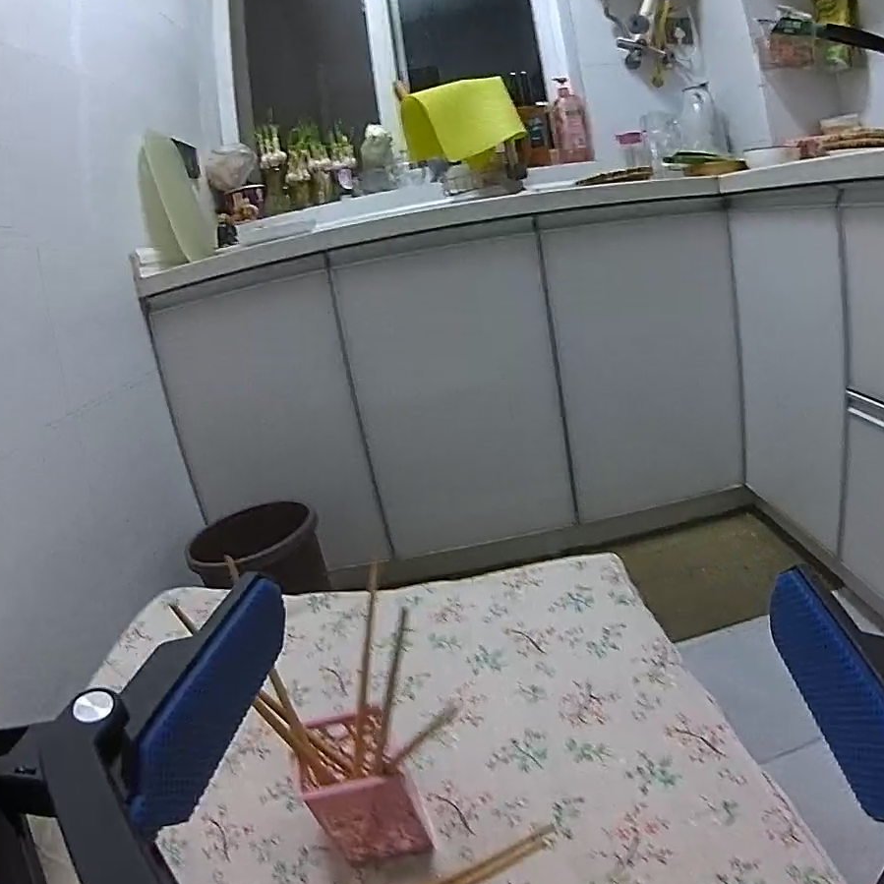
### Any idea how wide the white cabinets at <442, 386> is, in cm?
39.9 centimeters

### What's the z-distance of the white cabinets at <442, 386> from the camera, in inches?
46.4 inches

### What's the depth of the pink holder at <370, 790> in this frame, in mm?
322 millimeters

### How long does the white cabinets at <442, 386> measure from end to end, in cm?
60.1 centimeters

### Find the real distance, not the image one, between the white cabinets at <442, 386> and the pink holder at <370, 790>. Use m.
0.906 meters

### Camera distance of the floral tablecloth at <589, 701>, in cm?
49.5 centimeters

